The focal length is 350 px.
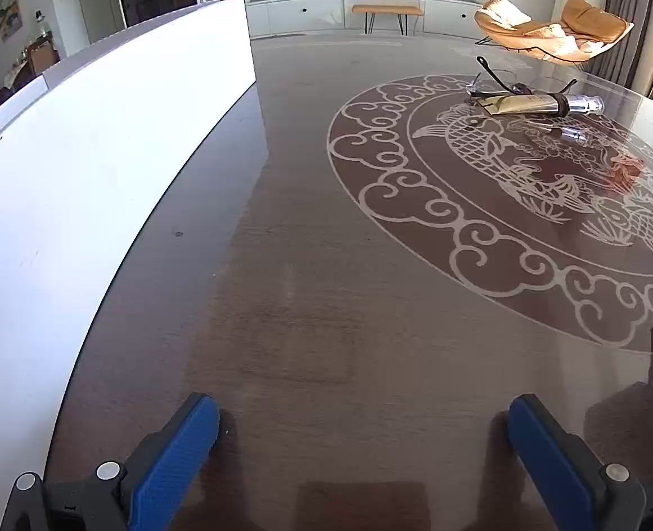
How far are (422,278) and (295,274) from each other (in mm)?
54

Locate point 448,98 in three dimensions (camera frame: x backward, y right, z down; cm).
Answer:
(-26.6, 10.3, -15.0)

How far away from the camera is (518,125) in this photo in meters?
0.235

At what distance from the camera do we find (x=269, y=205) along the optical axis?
0.182 metres

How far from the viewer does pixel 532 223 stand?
0.523 ft

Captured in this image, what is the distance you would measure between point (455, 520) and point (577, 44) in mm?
2152

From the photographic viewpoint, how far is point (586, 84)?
1.163ft

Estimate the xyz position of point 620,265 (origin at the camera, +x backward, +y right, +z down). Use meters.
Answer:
(-0.136, 0.157, -0.004)

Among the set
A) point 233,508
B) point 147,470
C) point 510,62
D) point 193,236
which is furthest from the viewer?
point 510,62

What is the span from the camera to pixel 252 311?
13.8 centimetres

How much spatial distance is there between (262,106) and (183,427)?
0.869 feet

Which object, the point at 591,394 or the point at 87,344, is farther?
the point at 87,344

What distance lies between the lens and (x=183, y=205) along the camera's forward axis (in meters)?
0.192

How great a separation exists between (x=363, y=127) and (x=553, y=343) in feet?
0.613

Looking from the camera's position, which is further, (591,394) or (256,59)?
(256,59)

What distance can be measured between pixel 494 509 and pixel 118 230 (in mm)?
216

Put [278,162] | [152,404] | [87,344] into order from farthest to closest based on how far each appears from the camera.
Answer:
[278,162] → [87,344] → [152,404]

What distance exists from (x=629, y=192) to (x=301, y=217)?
235 mm

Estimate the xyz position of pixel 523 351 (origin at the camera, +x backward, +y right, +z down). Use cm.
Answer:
(-11.4, 7.5, 3.2)

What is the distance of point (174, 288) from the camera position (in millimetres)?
151

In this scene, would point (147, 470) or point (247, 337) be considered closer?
point (147, 470)

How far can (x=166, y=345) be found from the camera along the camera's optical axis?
5.16 inches

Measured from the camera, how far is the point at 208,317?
0.454 ft
